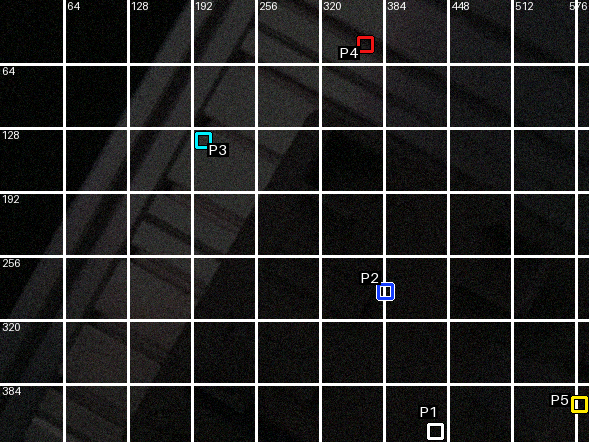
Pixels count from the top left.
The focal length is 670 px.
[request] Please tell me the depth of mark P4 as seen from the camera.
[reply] 364 millimetres
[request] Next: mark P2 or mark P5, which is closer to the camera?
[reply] mark P5
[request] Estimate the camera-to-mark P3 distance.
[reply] 362 millimetres
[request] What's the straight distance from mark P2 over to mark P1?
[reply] 77 millimetres
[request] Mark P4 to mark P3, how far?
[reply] 101 millimetres
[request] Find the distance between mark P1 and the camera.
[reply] 338 millimetres
